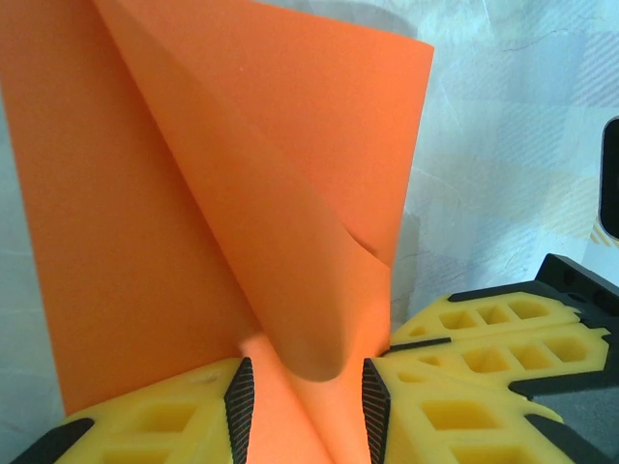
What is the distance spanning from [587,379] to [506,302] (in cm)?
3.8

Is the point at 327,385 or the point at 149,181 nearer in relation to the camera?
the point at 149,181

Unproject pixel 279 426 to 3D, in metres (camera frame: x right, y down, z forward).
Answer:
(-0.007, 0.055, 0.107)

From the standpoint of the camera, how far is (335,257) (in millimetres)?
93

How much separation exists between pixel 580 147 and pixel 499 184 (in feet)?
0.531

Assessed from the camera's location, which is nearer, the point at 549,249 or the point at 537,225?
the point at 537,225

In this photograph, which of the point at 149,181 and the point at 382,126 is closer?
the point at 149,181

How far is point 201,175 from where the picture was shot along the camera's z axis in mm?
67

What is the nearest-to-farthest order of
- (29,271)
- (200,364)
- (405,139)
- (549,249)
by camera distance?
1. (29,271)
2. (200,364)
3. (405,139)
4. (549,249)

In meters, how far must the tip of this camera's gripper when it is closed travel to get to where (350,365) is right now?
0.017

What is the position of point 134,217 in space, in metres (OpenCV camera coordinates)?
(-0.029, -0.003, 0.064)

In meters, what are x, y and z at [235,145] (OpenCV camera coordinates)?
(-0.012, -0.016, 0.069)

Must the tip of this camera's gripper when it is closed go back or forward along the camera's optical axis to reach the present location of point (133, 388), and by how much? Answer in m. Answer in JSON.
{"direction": "back", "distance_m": 0.020}

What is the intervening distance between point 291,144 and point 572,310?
0.350 ft

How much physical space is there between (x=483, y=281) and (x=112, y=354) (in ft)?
0.633

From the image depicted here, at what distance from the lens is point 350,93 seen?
89 millimetres

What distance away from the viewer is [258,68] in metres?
0.071

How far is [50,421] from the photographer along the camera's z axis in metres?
0.064

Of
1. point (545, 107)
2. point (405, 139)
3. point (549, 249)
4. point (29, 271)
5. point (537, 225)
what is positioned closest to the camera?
point (29, 271)

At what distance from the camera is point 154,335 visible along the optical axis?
7.3 centimetres

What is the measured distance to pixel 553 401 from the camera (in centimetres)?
9.2

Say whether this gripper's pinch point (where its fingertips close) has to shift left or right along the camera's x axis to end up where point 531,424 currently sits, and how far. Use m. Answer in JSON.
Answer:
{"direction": "right", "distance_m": 0.035}

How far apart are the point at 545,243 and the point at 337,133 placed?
27.2cm

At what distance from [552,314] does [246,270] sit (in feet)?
0.335

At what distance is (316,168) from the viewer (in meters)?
0.088

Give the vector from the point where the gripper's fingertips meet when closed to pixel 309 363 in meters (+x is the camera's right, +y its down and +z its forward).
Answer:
(0.000, -0.002, 0.005)

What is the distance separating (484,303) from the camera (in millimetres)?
132
